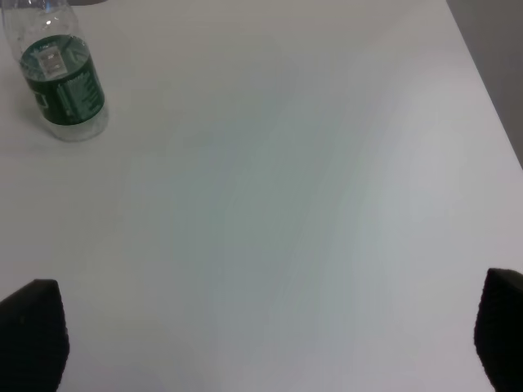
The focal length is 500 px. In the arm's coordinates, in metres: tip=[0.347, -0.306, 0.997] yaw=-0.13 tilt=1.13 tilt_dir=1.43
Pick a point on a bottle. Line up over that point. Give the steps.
Bottle: at (50, 49)
Going straight down, the gripper lands: below the picture
Gap right in the picture ≈ -0.147 m
Gap up in the picture ≈ 0.270 m
Picture right, in the arm's axes = (cos(yaw), sin(yaw)) = (cos(-0.13), sin(-0.13)) = (0.992, -0.130)
Picture up, in the arm's axes = (-sin(yaw), cos(yaw)) = (0.130, 0.992)
Move = gap right × picture right + gap up × picture up = -0.147 × (0.992, -0.130) + 0.270 × (0.130, 0.992) = (-0.111, 0.287) m
New position = tip + move = (0.347, -0.306) + (-0.111, 0.287) = (0.236, -0.019) m
Length of the move = √((-0.111)² + 0.287²) = 0.308 m
Already lined up (within 0.02 m)? 0.308 ≥ 0.02, so no
